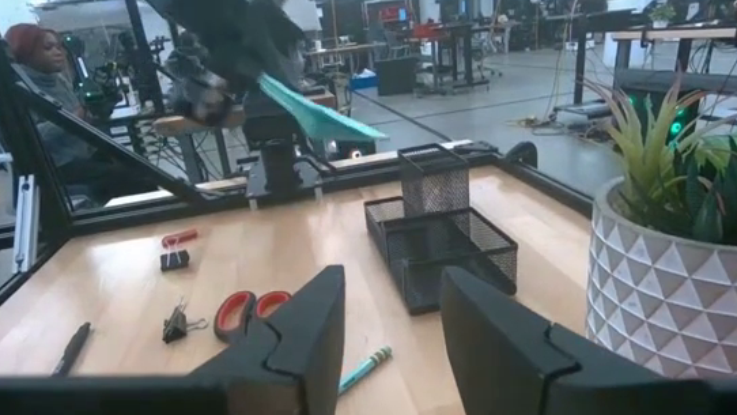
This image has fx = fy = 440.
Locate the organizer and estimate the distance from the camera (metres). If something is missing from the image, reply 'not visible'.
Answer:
<446, 240>, 0.49 m
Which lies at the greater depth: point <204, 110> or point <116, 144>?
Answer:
Point <116, 144>
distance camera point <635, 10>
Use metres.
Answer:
3.24 m
